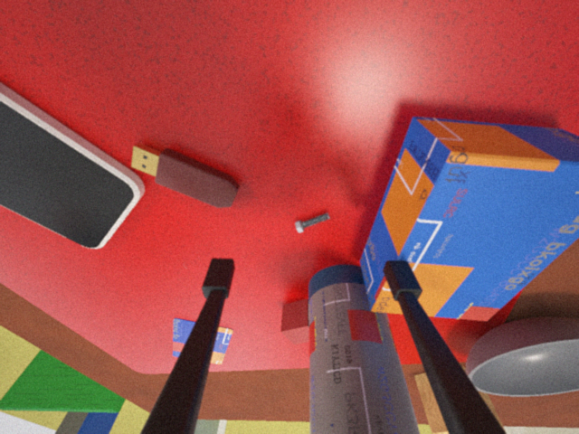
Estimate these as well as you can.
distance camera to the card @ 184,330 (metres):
0.23
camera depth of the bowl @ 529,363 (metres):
0.22
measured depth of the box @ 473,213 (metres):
0.09
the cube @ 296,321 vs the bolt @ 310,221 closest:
bolt
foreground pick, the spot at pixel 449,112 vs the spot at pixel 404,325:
spot at pixel 449,112
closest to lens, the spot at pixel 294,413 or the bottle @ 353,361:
bottle @ 353,361
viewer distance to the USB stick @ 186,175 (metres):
0.12
